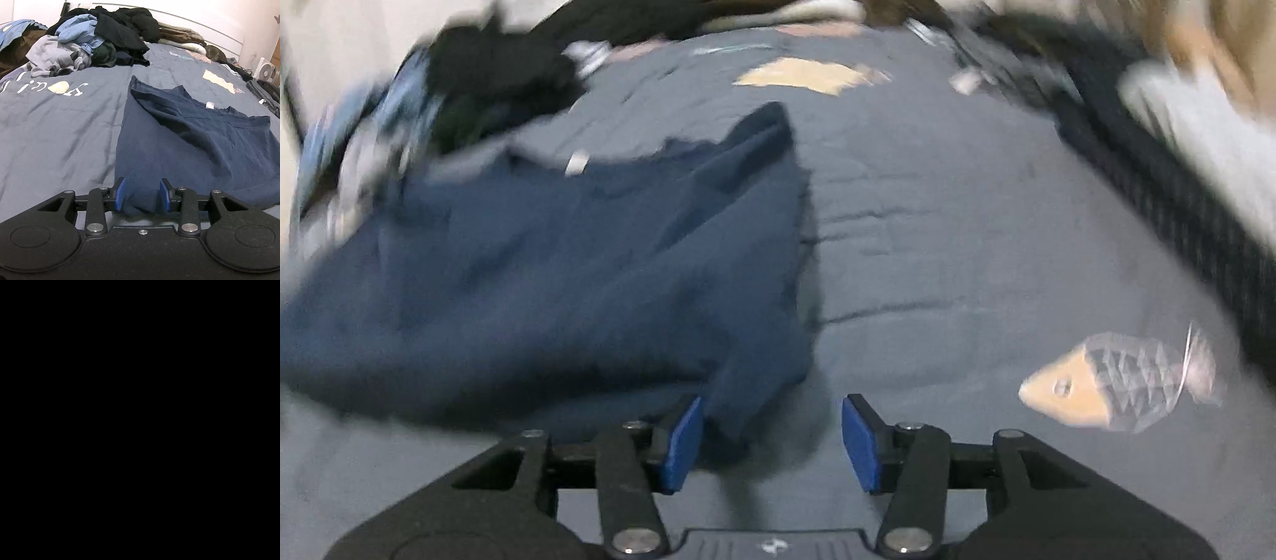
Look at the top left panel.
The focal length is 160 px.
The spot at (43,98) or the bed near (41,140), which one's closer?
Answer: The bed near (41,140)
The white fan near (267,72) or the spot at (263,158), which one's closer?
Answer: The spot at (263,158)
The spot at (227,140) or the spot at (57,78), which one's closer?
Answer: The spot at (227,140)
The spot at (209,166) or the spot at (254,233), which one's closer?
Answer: The spot at (254,233)
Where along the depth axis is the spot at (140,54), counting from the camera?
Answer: Approximately 616 millimetres
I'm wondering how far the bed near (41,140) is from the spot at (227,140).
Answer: Approximately 368 millimetres
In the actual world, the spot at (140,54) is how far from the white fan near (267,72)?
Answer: Approximately 1749 millimetres
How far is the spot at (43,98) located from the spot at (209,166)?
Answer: Approximately 381 millimetres
